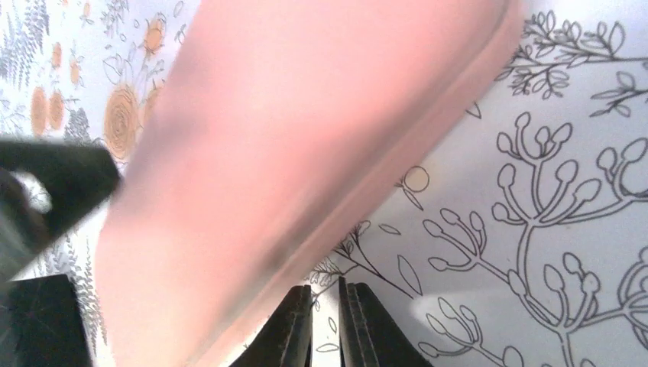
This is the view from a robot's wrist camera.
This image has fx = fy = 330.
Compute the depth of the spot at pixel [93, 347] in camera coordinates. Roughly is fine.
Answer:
21 centimeters
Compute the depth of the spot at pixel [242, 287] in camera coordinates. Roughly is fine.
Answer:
12 centimeters
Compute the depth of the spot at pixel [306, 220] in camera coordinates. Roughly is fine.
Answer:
10 centimeters
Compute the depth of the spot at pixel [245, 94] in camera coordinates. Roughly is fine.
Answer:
12 centimeters
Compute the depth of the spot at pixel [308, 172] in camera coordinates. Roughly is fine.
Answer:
10 centimeters
